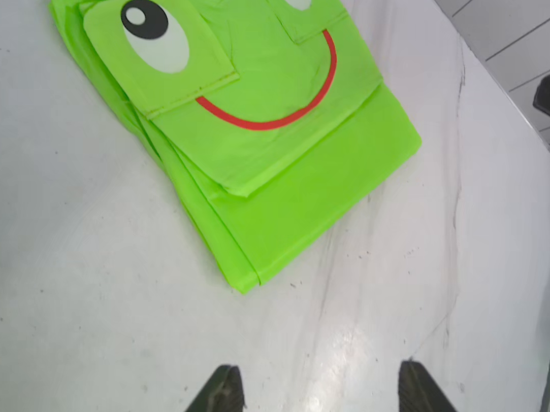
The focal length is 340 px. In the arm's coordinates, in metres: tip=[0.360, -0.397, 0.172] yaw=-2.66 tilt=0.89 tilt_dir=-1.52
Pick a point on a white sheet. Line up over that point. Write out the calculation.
White sheet: pixel (25, 312)
Spot straight below the gripper: (200, 332)
Error right in the image ~ -0.094 m
Error up in the image ~ 0.013 m
Image right, in the arm's axes = (cos(yaw), sin(yaw)) = (cos(-2.66), sin(-2.66)) = (-0.886, -0.463)
Image up, in the arm's axes = (-sin(yaw), cos(yaw)) = (0.463, -0.886)
Move = error right * image right + error up * image up = -0.094 * (-0.886, -0.463) + 0.013 * (0.463, -0.886) = (0.089, 0.032) m
New position = tip + move = (0.360, -0.397) + (0.089, 0.032) = (0.449, -0.365) m
Distance to move = sqrt(0.089**2 + 0.032**2) = 0.095 m
Lined up before moving (within 0.02 m)? 0.095 >= 0.02, so no
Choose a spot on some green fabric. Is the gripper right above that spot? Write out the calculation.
Green fabric: pixel (255, 52)
Spot straight below the gripper: (200, 332)
Error right in the image ~ 0.023 m
Error up in the image ~ 0.199 m
Image right, in the arm's axes = (cos(yaw), sin(yaw)) = (cos(-2.66), sin(-2.66)) = (-0.886, -0.463)
Image up, in the arm's axes = (-sin(yaw), cos(yaw)) = (0.463, -0.886)
Move = error right * image right + error up * image up = 0.023 * (-0.886, -0.463) + 0.199 * (0.463, -0.886) = (0.072, -0.187) m
New position = tip + move = (0.360, -0.397) + (0.072, -0.187) = (0.432, -0.584) m
Distance to move = sqrt(0.072**2 + (-0.187)**2) = 0.200 m
Lined up (within 0.02 m)? 0.200 >= 0.02, so no
